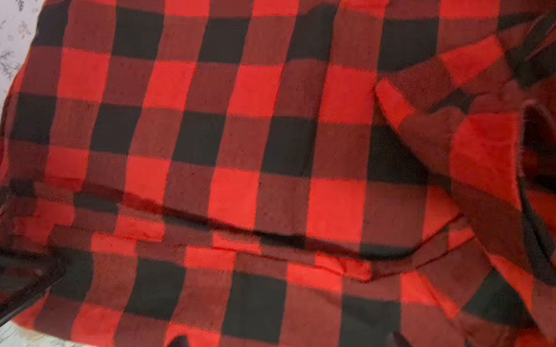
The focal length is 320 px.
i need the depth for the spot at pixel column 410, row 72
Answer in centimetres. 23.3
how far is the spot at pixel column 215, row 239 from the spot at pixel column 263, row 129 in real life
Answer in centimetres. 8.4
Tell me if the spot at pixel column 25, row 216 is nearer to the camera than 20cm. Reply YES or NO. NO
